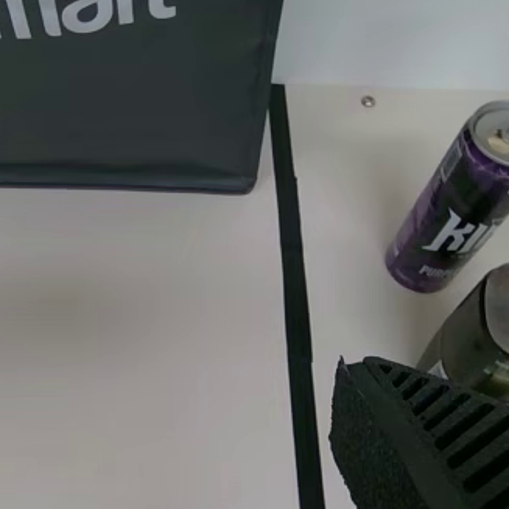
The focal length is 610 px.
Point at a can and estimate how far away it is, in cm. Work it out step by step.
Position in the image: (470, 198)
Edges: (436, 169), (500, 223)
Apparent size = sqrt((500 - 436)^2 + (223 - 169)^2) = 84 px
Real size: about 5.6 cm
Distance from the camera = focal length * real size / apparent size = 610 * 5.6 / 84 = 40.7 cm
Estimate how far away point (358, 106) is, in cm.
58.4
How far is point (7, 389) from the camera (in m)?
0.46
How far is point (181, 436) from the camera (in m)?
0.45
